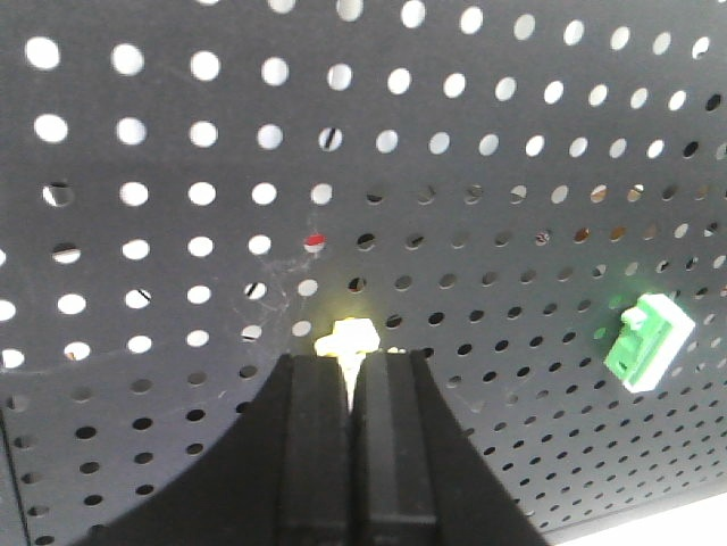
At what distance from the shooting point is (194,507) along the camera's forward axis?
0.213 ft

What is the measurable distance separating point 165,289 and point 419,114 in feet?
0.282

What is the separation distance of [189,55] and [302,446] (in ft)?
0.303

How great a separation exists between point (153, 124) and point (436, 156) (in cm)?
7.7

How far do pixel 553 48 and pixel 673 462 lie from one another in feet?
0.950

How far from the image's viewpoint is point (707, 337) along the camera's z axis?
10.61 inches

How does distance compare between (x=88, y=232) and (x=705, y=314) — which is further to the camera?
(x=705, y=314)

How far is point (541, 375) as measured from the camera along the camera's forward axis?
9.31 inches

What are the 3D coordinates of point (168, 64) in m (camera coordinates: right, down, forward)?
(-0.042, -0.042, 0.129)

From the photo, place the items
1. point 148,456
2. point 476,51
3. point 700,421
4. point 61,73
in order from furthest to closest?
point 700,421 > point 148,456 > point 476,51 > point 61,73

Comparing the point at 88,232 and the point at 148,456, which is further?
the point at 148,456

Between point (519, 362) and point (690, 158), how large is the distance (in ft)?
0.318

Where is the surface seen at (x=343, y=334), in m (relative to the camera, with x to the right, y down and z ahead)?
(-0.002, 0.028, 0.181)

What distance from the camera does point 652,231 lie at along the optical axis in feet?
0.691

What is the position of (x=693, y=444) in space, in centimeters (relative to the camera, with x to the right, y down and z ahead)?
(20.1, 11.5, 32.9)

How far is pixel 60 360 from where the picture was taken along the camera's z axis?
0.158m

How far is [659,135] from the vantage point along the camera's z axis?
186 millimetres

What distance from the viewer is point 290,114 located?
14.3cm

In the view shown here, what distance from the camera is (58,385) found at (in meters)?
0.162

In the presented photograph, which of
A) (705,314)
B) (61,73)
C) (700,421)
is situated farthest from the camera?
(700,421)

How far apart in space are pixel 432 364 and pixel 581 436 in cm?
11.9

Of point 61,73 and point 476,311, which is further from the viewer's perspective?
point 476,311

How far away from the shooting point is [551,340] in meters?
0.225
